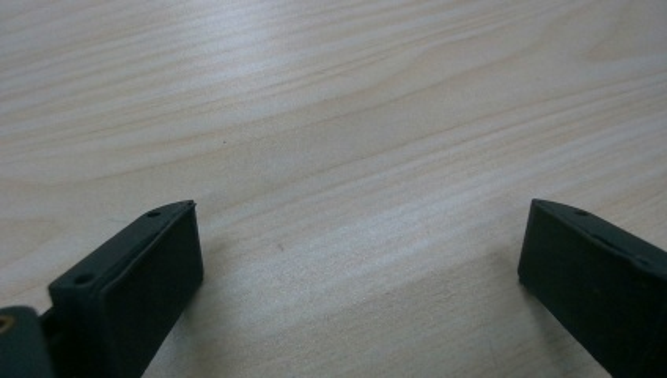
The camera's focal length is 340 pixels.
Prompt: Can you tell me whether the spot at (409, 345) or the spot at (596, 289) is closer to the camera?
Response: spot at (596, 289)

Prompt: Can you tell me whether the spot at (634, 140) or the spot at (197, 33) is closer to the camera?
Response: spot at (634, 140)

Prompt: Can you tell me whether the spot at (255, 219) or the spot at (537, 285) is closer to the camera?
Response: spot at (537, 285)

